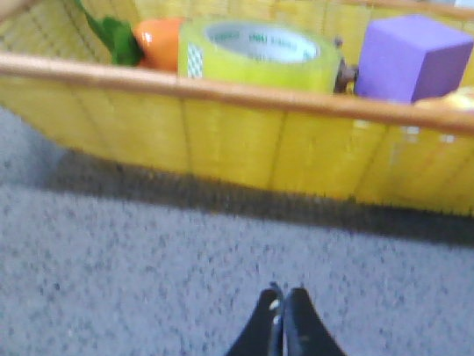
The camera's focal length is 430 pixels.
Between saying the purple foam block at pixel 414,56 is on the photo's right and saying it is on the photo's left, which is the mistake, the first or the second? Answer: The second.
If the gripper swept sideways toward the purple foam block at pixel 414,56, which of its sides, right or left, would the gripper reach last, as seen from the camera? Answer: Right.
